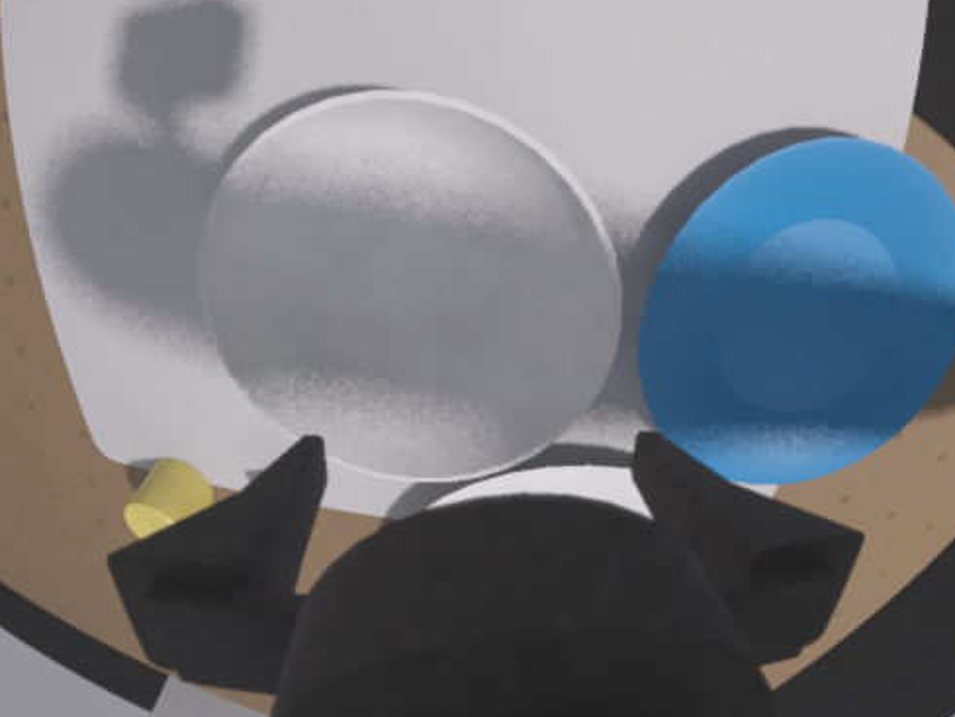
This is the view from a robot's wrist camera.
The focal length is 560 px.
Q1. Should the TCP slide left or right to align with the bowl located at 409,285?
1) left 2) right
A1. 1)

Q2. How far left or right should I steer the arm to line up with the cylinder?
1) left: 18.6 cm 2) right: 18.6 cm
A2. 1)

Q3. Determine if the end effector, advanced 21 cm along its pointing direction, would still be short of the plate located at 805,312.
1) No 2) Yes
A3. 1)

Q4. How far from the tips of my gripper is the spot at 775,281?
1) 16.9 cm 2) 34.9 cm 3) 8.2 cm 4) 72.1 cm
A4. 1)

Q5. Does the plate located at 805,312 sit on the left-hand side of the gripper in this picture?
1) No 2) Yes
A5. 1)

Q6. Please tell me how far I should go up or down in the gripper frame to center on the cylinder.
1) down: 11.0 cm 2) up: 11.0 cm
A6. 1)

